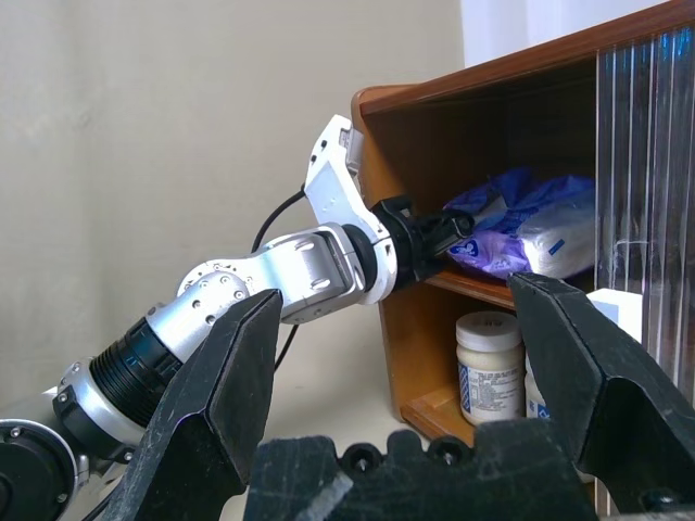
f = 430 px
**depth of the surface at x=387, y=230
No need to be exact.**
0.28 m

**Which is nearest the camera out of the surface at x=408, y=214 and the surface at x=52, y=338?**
the surface at x=408, y=214

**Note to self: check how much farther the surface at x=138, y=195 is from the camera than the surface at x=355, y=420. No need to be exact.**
0.21 m

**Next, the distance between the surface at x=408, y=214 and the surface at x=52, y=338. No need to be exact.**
0.59 m

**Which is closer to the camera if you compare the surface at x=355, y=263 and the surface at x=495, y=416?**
the surface at x=355, y=263

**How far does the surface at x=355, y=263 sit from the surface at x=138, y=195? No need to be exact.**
0.50 m

